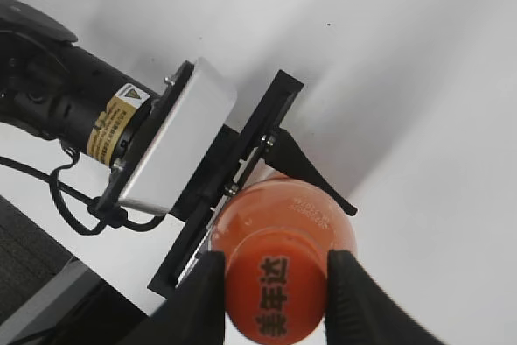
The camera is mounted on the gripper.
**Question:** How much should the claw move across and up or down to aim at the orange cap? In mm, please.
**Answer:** 1 millimeter to the left and 8 millimeters up.

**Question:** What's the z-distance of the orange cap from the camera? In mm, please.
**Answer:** 110 millimeters.

